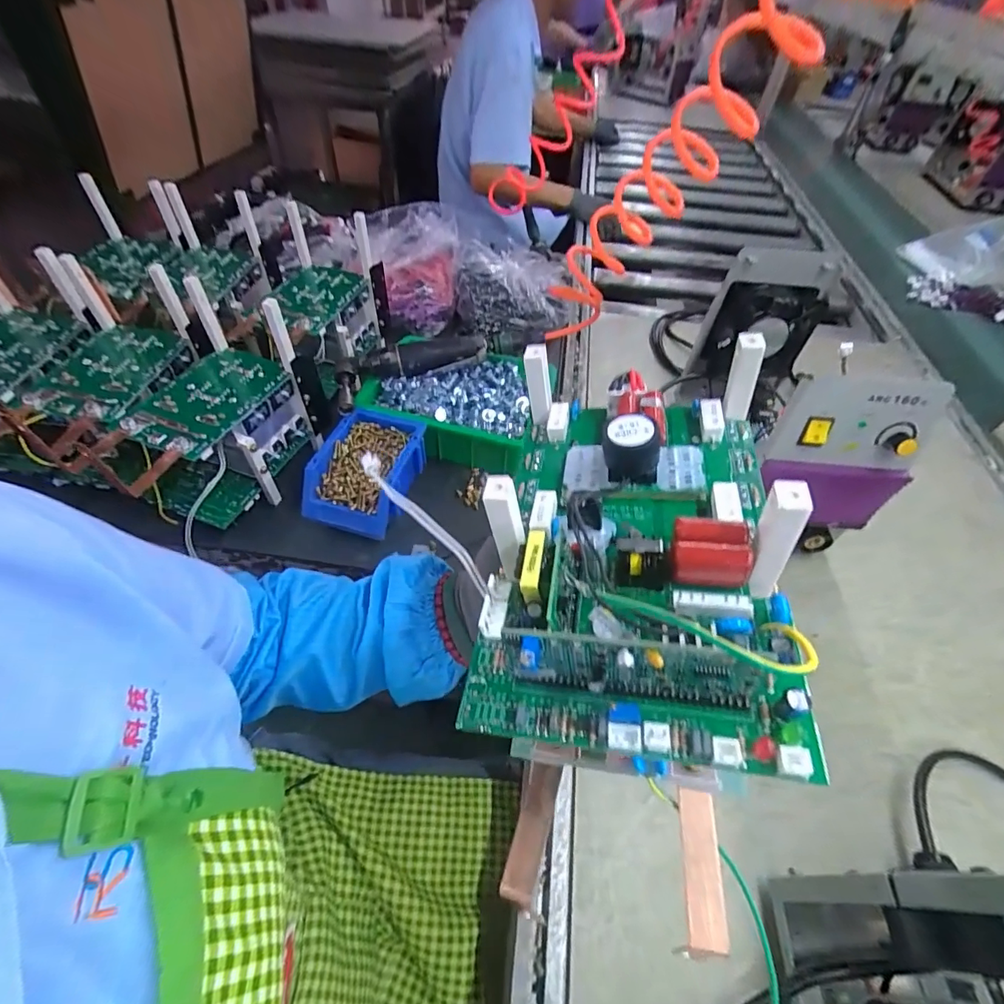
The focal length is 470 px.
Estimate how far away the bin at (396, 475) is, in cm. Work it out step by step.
Endpoints: (385, 411), (343, 531)
Physical size: about 15.9 cm
Size in the image = sqrt((385 - 343)^2 + (531 - 411)^2) = 127 px
Distance = focal length * physical size / size in the image = 470 * 15.9 / 127 = 58.8 cm
